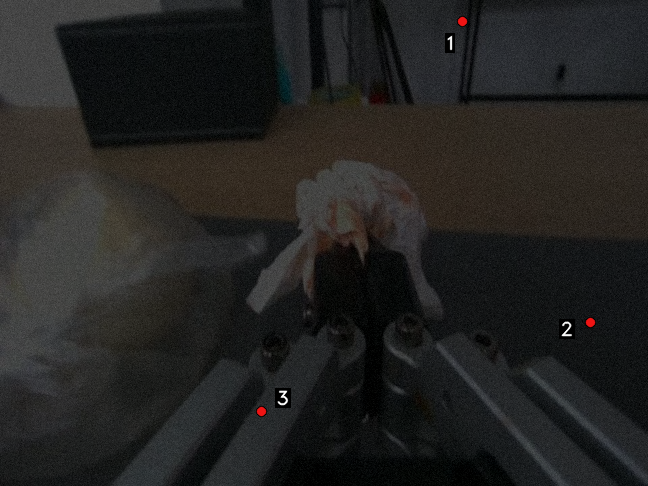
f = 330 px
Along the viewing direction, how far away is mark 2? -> 6.1 inches
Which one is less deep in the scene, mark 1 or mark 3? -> mark 3
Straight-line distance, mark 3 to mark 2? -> 6.5 inches
